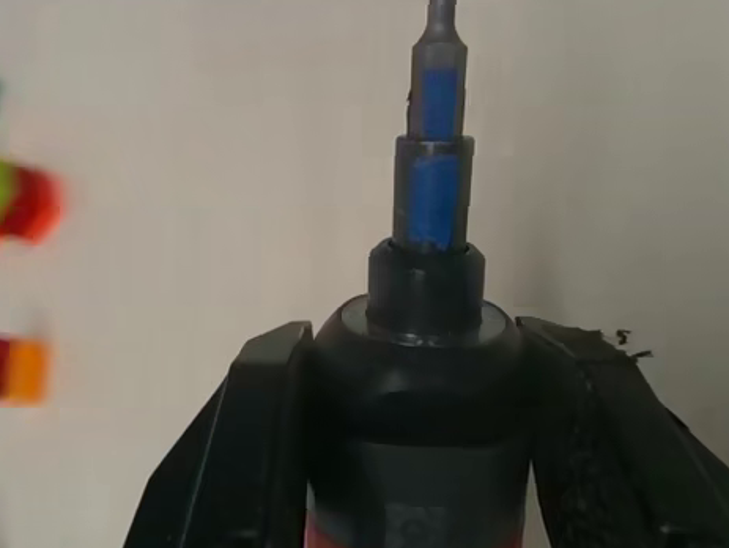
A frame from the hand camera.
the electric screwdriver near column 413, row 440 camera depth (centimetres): 7.9
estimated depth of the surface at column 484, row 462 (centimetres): 8.0
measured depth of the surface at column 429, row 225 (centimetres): 8.1
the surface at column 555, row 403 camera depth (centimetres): 8.2
